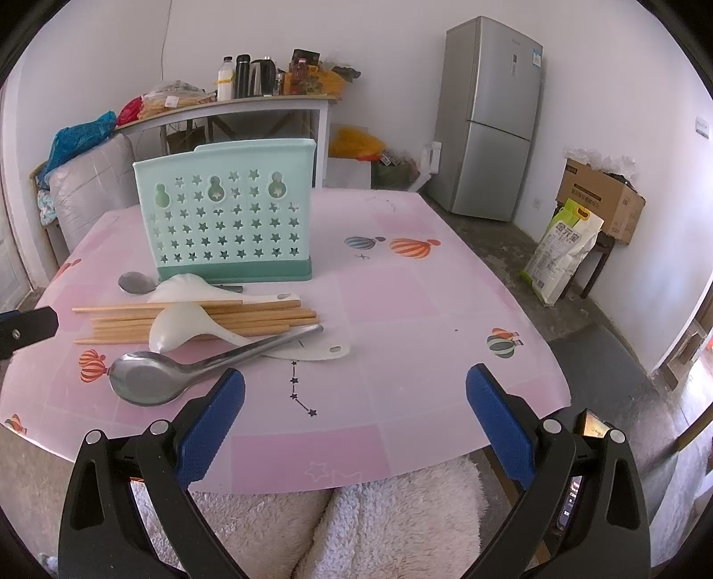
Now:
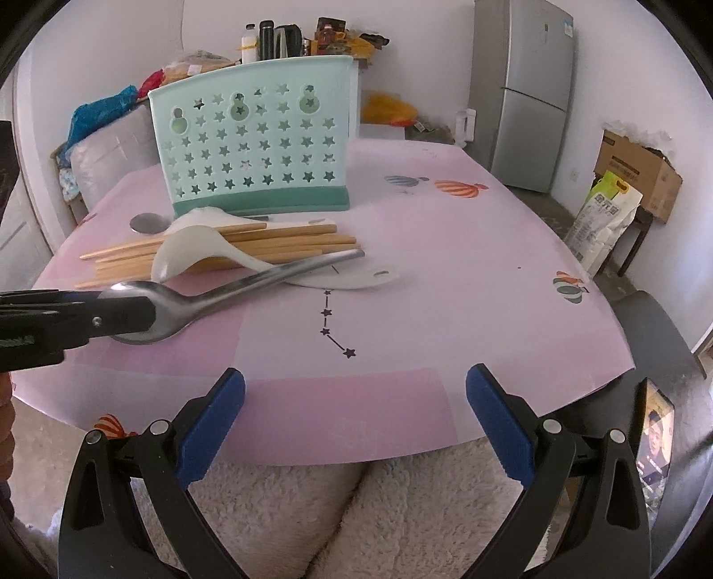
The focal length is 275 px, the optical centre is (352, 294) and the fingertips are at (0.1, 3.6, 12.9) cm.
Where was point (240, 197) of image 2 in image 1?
[217, 267]
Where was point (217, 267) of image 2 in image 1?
[203, 338]
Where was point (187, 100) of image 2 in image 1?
[169, 177]
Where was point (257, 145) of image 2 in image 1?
[232, 224]
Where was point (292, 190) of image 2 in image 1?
[263, 263]
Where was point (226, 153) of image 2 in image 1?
[204, 229]
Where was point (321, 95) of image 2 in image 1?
[287, 182]
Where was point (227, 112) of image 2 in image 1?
[206, 192]
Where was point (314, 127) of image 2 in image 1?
[281, 210]
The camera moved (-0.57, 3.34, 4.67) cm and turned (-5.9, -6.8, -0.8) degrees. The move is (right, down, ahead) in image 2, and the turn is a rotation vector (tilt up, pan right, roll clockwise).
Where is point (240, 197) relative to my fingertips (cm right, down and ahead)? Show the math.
In image 1: (217, 267)
Lens distortion: too large to triangulate
Depth ≈ 23.5 cm
Right of the camera ≈ -10.7 cm
Down from the camera ≈ -9.3 cm
Offset = (right, down, depth) - fingertips = (-10.7, -9.3, 23.5) - (0.1, 3.6, 12.9) = (-10.8, -12.9, 10.6) cm
If I closed now, would that point be between the fingertips? no
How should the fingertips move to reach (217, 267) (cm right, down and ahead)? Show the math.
In image 1: (203, 338)
Lens distortion: too large to triangulate
Depth ≈ 18.1 cm
Right of the camera ≈ -9.8 cm
Down from the camera ≈ -2.0 cm
Offset = (right, down, depth) - fingertips = (-9.8, -2.0, 18.1) - (0.1, 3.6, 12.9) = (-9.9, -5.6, 5.2) cm
If I closed now, would that point be between the fingertips? no
